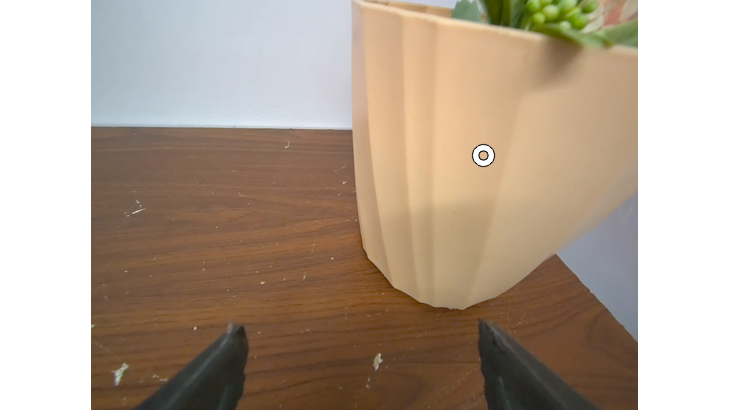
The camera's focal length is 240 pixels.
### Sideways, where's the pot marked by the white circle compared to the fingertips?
Maybe 5.0 cm right.

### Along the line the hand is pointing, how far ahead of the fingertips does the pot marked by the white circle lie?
3.1 cm from the fingertips.

